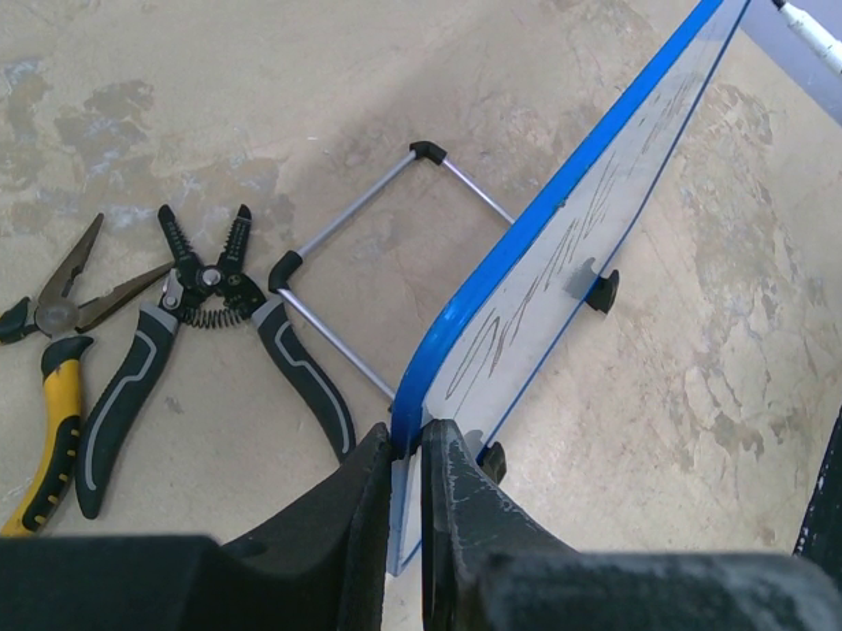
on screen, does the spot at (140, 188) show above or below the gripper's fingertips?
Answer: Above
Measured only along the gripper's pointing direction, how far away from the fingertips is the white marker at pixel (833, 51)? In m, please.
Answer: 0.183 meters
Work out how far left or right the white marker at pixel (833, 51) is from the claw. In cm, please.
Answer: Right 17.8 centimeters
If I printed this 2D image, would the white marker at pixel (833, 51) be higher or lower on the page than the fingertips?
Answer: Higher
